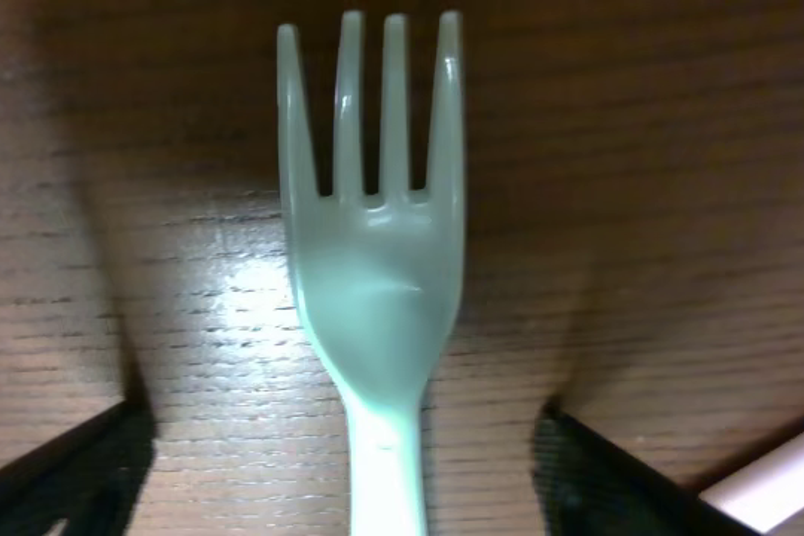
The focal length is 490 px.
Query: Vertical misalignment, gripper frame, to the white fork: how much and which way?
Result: 4.4 cm up.
